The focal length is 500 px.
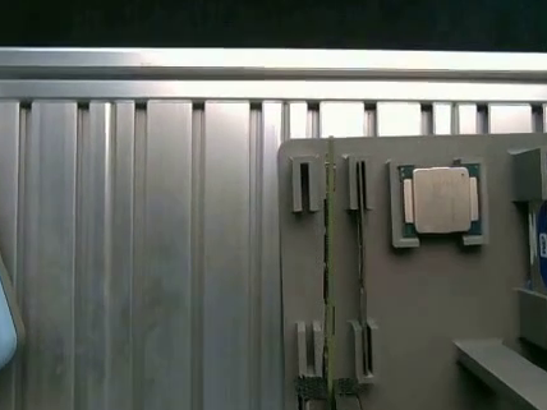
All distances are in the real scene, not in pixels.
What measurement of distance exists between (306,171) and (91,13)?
1082 mm

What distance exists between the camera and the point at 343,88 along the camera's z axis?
347 millimetres

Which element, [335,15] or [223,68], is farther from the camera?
[335,15]

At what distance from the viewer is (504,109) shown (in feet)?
1.125

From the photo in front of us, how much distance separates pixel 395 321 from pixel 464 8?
1115 millimetres

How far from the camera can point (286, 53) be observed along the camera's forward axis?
1.143ft

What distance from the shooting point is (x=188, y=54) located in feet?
1.148

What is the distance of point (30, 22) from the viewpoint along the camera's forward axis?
1.211m

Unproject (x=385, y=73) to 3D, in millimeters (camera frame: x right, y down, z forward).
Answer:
(79, -93, 348)

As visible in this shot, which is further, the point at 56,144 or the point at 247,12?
the point at 247,12

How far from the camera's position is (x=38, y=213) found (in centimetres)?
35.1

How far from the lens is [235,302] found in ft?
1.134

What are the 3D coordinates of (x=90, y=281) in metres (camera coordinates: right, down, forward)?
(-0.124, 0.052, 0.349)

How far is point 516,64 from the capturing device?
1.126ft

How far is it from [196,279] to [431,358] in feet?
0.549

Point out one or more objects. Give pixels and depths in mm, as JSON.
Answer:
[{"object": "flat grey parts holder", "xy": [432, 309], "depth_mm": 332}]

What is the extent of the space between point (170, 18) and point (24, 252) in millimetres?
983
